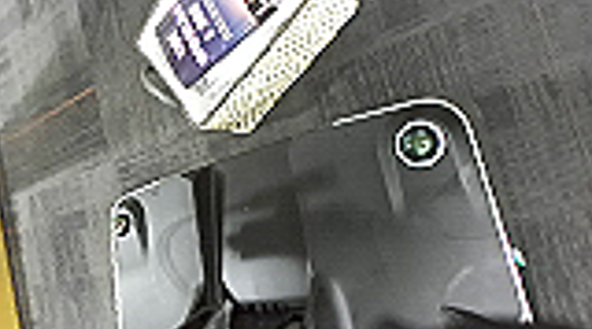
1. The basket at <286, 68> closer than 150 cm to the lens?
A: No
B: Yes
B
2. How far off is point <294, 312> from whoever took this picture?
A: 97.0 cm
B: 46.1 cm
B
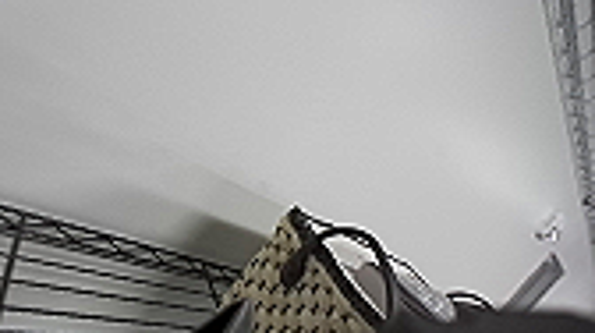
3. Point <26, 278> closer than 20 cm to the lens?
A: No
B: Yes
A
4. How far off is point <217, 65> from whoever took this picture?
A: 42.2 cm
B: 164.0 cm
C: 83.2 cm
A
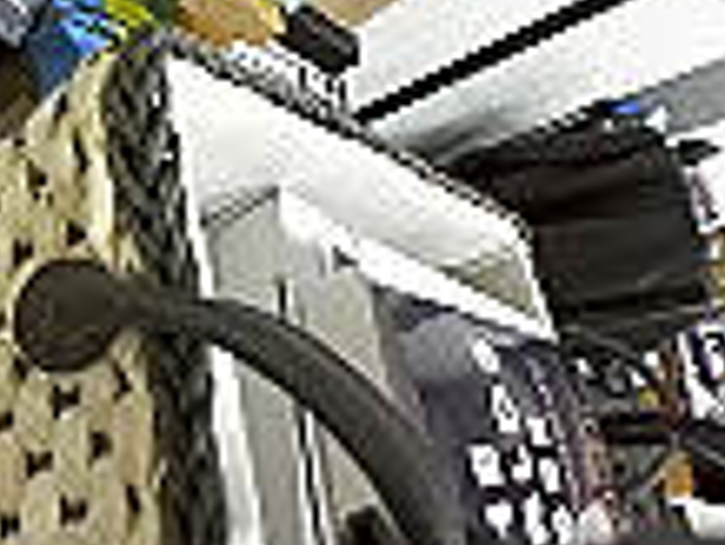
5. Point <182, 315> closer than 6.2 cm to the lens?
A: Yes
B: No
B
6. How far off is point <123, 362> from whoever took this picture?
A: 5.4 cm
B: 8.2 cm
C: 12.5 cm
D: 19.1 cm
C
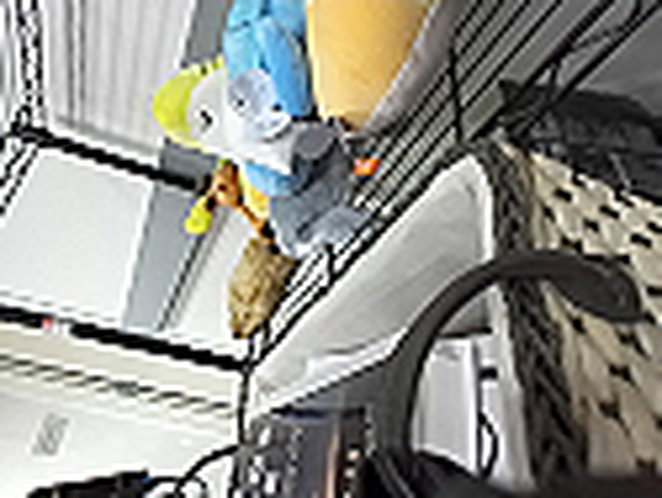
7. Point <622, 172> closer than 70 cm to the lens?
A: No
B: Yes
B
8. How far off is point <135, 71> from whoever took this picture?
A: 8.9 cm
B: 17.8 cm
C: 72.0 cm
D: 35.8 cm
C
